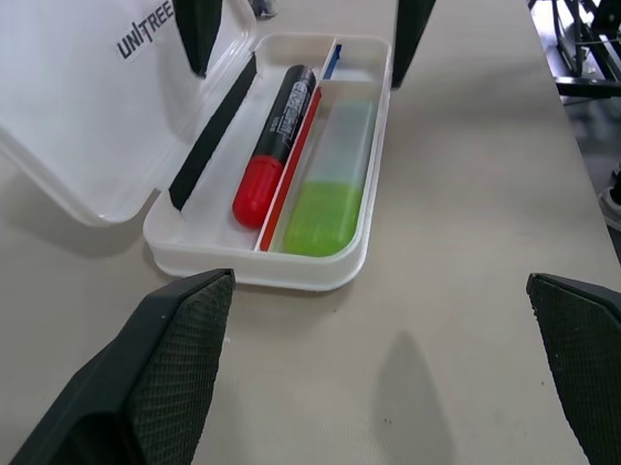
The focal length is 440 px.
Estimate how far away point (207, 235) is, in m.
0.180
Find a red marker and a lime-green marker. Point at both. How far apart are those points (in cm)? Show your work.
Red marker: pixel (266, 166), depth ≈ 17.8 cm
Lime-green marker: pixel (325, 213), depth ≈ 16.3 cm
Offset in the image plane ≈ 3.3 cm
Depth offset = 17.8 - 16.3 = 1.5 cm
Straight-line distance = √(offset in the image plane² + depth offset²) = √(3.3² + 1.5²) = 3.6 cm
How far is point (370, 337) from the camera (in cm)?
14.9
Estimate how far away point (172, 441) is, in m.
0.069
